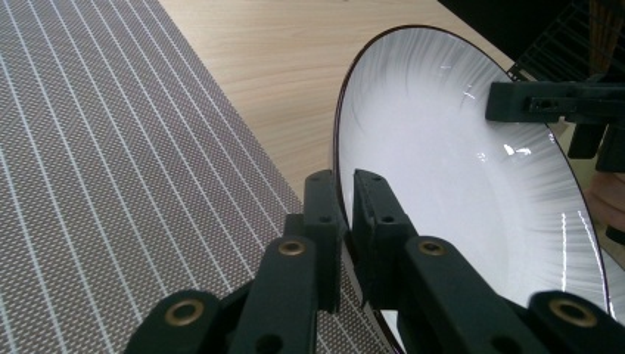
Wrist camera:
Need depth of the spot at pixel (182,130) from the camera. Roughly is fine. Don't use digits.
Answer:
Twenty centimetres.
How far away from the viewer does the spot at pixel (198,46) sit? Roughly is fine. Don't use digits.
Answer:
Twenty-six centimetres.
Compute the depth of the spot at pixel (190,276) in camera coordinates. Roughly is fine. Don't use digits.
Answer:
Fifteen centimetres.
Which of the spot at pixel (559,111) and the spot at pixel (332,280) is the camera farther from?
Answer:
The spot at pixel (559,111).
Length of the straight line joining the spot at pixel (332,280) and the spot at pixel (190,276)? Roughly is fine. Don't use digits.
Answer:
Ten centimetres.
